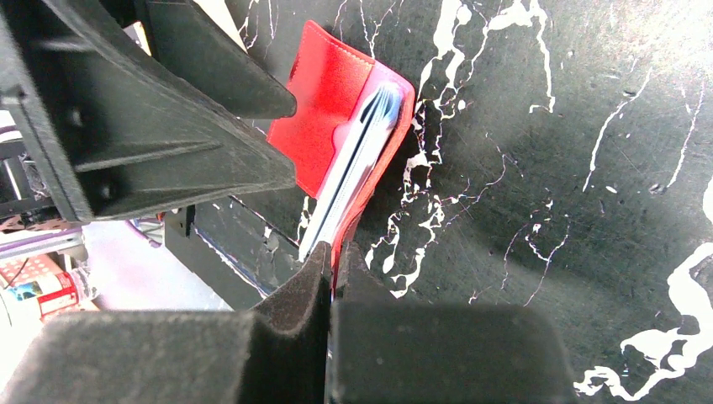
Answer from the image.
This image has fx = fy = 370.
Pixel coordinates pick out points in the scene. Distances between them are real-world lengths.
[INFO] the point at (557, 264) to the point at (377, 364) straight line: 17.8 cm.
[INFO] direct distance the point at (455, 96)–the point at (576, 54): 5.7 cm.
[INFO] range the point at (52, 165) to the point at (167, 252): 36.3 cm.
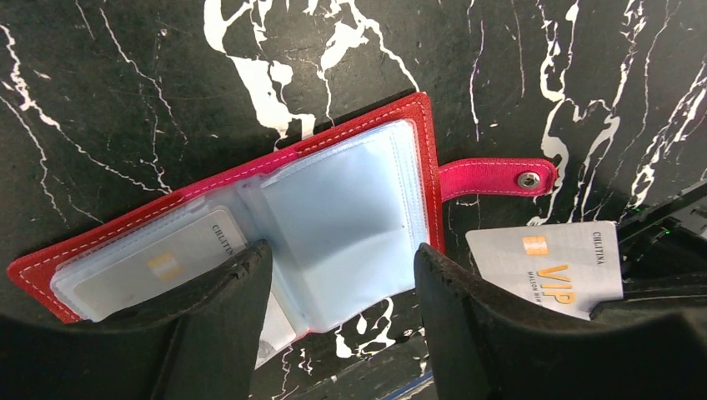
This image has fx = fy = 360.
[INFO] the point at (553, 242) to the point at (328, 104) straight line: 10.3 cm.
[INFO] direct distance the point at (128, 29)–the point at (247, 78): 3.4 cm.
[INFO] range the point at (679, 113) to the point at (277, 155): 27.8 cm.
